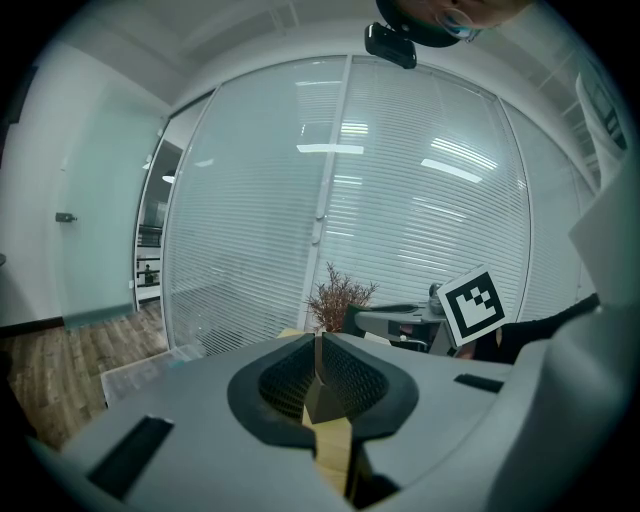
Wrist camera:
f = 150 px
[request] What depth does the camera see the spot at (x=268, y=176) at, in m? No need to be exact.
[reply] Around 0.63 m
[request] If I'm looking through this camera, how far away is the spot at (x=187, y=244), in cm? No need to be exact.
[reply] Around 75 cm
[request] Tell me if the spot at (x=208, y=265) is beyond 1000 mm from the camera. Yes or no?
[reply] No
